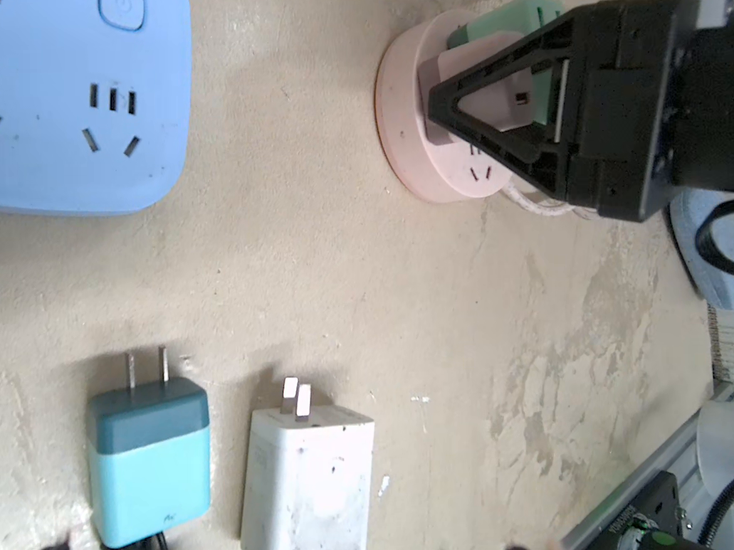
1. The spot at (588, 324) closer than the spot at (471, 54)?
no
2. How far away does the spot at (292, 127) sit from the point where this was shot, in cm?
Maybe 21.7 centimetres.
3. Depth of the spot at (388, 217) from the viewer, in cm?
Looks like 26.4 centimetres.
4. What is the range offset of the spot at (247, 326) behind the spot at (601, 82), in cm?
It's 4.2 centimetres farther away.
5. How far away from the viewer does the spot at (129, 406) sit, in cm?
Its depth is about 16.4 centimetres.
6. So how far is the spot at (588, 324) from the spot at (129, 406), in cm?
It's about 37.2 centimetres.
